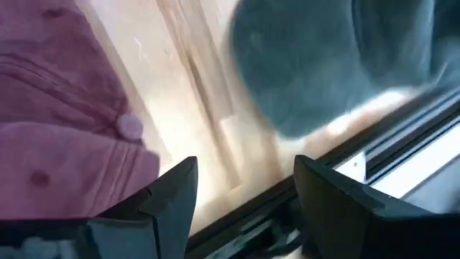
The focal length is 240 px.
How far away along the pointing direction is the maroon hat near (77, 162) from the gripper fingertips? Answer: ~2.4 cm
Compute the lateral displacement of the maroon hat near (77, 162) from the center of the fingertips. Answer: left 9.9 cm
